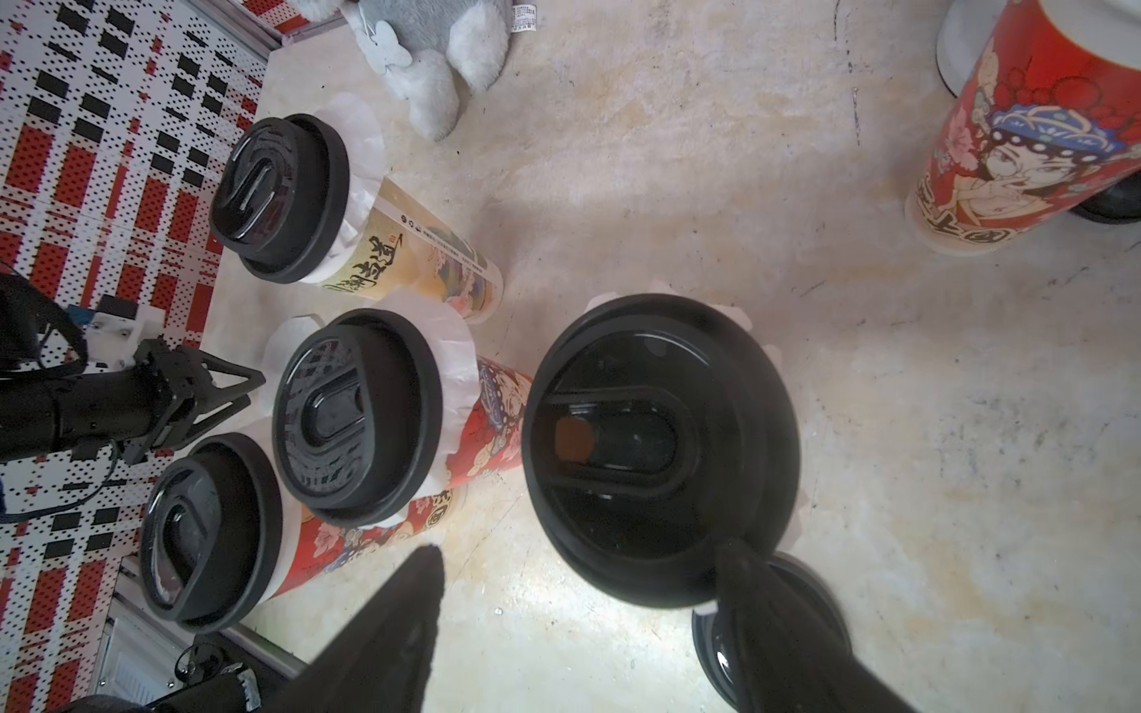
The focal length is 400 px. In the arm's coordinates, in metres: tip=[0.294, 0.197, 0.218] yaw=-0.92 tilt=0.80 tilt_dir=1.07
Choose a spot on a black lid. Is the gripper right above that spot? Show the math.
Black lid: pixel (358, 407)
Where the gripper would land: (605, 559)
Offset right in the picture ≈ -0.108 m
Offset up in the picture ≈ 0.045 m
Picture right, in the arm's axes = (cos(yaw), sin(yaw)) = (cos(-0.92), sin(-0.92)) = (0.606, -0.796)
Picture up, in the arm's axes = (-sin(yaw), cos(yaw)) = (0.796, 0.606)
Move = offset right × picture right + offset up × picture up = -0.108 × (0.606, -0.796) + 0.045 × (0.796, 0.606) = (-0.030, 0.113) m
Goal = tip + move = (0.294, 0.197) + (-0.030, 0.113) = (0.264, 0.310) m
Length of the move = √((-0.030)² + 0.113²) = 0.117 m
Lined up (within 0.02 m)? 0.117 ≥ 0.02, so no
